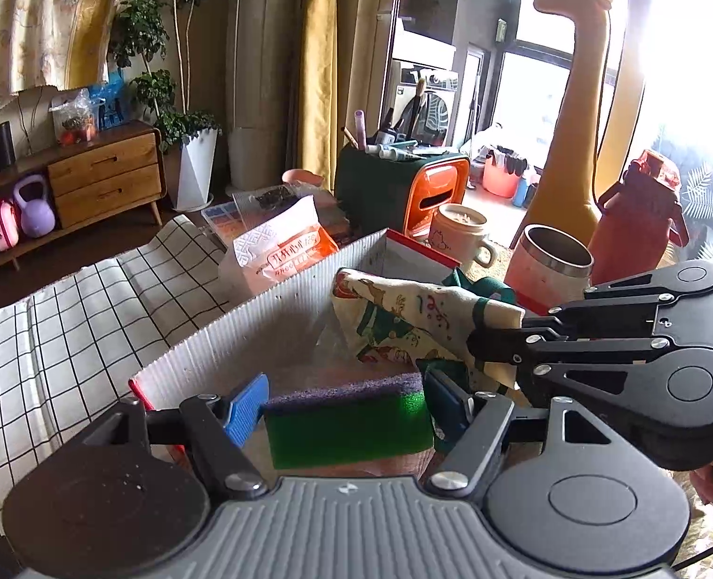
Okay, the crinkly orange-and-white tissue pack located at (280, 254) versus the glossy orange bin located at (438, 192): which one's closer to the camera? Answer in a sentence.
Pretty sure it's the crinkly orange-and-white tissue pack.
Report the point-to-point distance between the glossy orange bin located at (438, 192) and the cream ceramic mug located at (459, 232). Answer in a sentence.
That's roughly 0.090 metres.
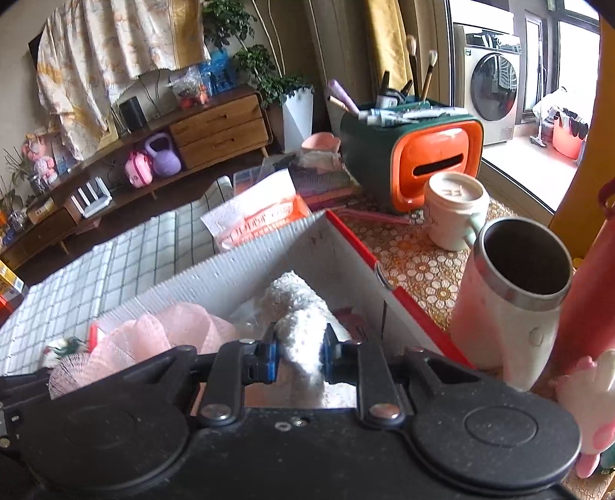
Okay, pixel (286, 73) versus the patterned desk located at (407, 253): which one's closer to the camera? Answer in a sentence.
Pretty sure it's the patterned desk located at (407, 253).
Report the point-to-point distance between the steel tumbler located at (515, 293) and the white fluffy cloth located at (298, 315). Answer in a sentence.
That's roughly 0.135 metres.
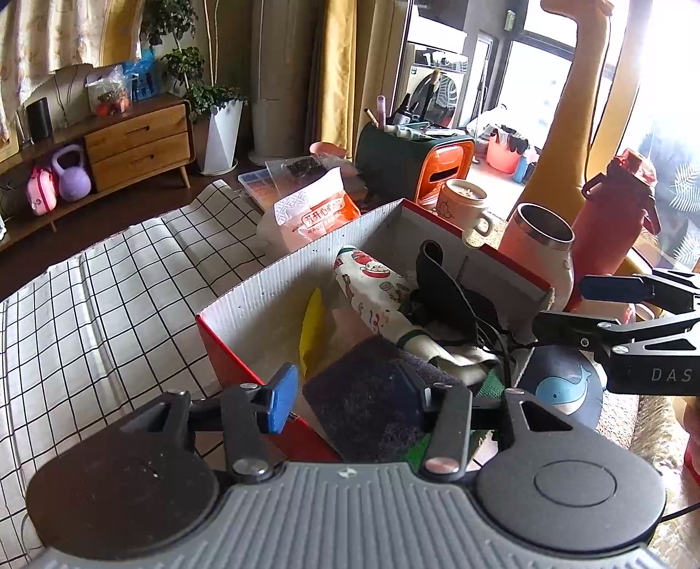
Okay, the red cardboard box located at (245, 298) versus the white mug located at (464, 206): which one's closer to the camera? Answer in a sentence.
Pretty sure it's the red cardboard box.
Report the point-to-point distance between the steel-rimmed tumbler located at (543, 245) and the whale coaster located at (560, 385). Answer in a sentence.
That's roughly 0.158 metres.
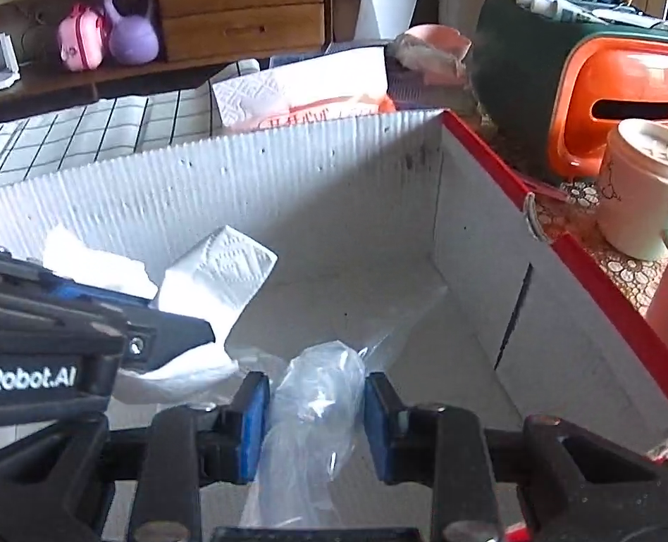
Okay, the towel located at (217, 278) versus the cream mug located at (646, 198): which one's closer to the camera? Answer in a sentence.
Pretty sure it's the towel.
Report the point-to-point distance between the towel located at (217, 278) and pixel (285, 497). Answer in a sentence.
That's roughly 0.069 metres.
